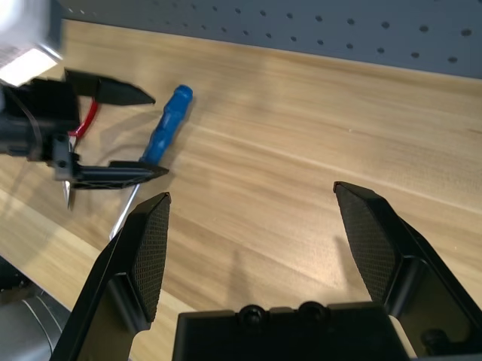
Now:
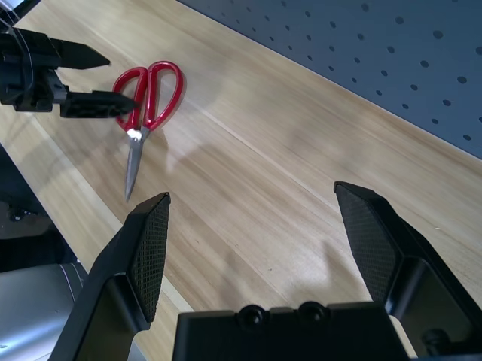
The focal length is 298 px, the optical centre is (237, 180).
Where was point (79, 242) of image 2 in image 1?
[32, 265]
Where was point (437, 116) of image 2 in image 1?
[321, 36]
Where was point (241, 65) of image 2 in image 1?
[150, 56]
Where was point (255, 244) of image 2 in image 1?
[200, 204]
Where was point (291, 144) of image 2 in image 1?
[210, 108]
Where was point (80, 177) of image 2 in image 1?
[21, 205]
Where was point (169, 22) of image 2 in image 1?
[76, 41]
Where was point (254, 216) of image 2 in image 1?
[193, 181]
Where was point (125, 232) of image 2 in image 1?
on the gripper
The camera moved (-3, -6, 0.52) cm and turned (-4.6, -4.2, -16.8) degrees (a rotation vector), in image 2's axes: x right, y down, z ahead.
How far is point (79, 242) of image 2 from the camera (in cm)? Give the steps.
Same point in image 1: (32, 265)
Lens distortion: small
Without the rotation = (32, 265) rotated by (4.6, 4.2, 16.8) degrees = (53, 181)
Shift in y = 181 - 242 = -61 px
Pixels from centre = 181 - 180 = 1 px
Depth = (focal length × move down - pixels from centre × move ahead) / shift = (298 × (-6) - 1 × 0.52) / (-61) = (-1788 - 0.52) / (-61) = -1788.52 / (-61) = 29.3 cm
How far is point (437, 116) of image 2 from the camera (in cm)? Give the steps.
Same point in image 1: (321, 36)
Lens distortion: small
Without the rotation = (321, 36) rotated by (4.6, 4.2, 16.8) degrees = (394, 37)
Shift in y = 37 - 116 = -79 px
Pixels from centre = 37 - 180 = -143 px
Depth = (focal length × move down - pixels from centre × move ahead) / shift = (298 × (-6) - (-143) × 0.52) / (-79) = (-1788 - (-74.36)) / (-79) = -1713.64 / (-79) = 21.7 cm
